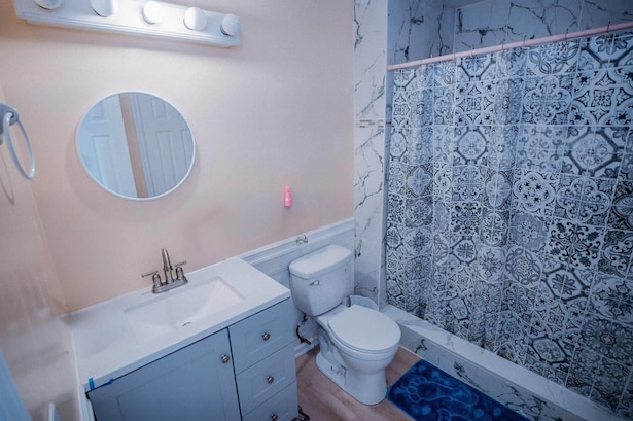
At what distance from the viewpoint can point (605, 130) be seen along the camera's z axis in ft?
4.39

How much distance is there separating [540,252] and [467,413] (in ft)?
3.21

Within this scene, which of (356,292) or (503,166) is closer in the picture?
(503,166)

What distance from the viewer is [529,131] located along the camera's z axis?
156 cm

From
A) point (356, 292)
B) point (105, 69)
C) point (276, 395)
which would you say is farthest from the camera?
point (356, 292)

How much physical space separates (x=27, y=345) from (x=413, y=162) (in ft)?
6.24

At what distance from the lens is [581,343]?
1.57m

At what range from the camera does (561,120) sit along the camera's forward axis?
1450 mm

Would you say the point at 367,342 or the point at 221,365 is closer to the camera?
the point at 221,365

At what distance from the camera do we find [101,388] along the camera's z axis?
1.01 m

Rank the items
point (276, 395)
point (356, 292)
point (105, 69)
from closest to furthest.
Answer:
point (105, 69) → point (276, 395) → point (356, 292)

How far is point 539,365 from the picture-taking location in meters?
1.75

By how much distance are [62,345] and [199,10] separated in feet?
4.45

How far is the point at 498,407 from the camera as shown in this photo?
1768 mm

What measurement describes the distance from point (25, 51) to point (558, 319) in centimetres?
260

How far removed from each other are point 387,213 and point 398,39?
112 centimetres

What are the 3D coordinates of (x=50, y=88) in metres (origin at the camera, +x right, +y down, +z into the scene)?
(-0.98, -0.45, 1.17)

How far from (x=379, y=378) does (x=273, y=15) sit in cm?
210

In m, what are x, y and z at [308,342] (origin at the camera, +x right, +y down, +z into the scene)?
(-0.06, 0.94, 2.24)

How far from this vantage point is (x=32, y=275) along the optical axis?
808 mm

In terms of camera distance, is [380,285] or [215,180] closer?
[215,180]

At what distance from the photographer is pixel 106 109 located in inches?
50.7

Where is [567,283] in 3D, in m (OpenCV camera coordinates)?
(1.26, 0.37, 1.57)
